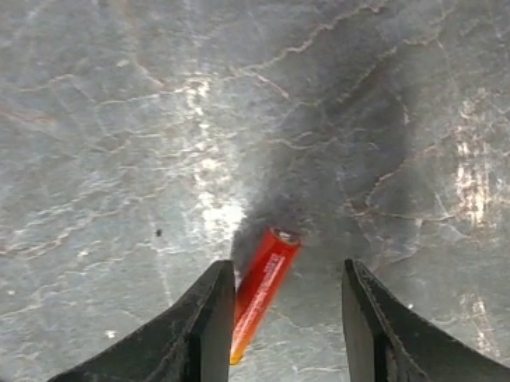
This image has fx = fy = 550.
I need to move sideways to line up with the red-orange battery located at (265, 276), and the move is 0.2 inches to the left.
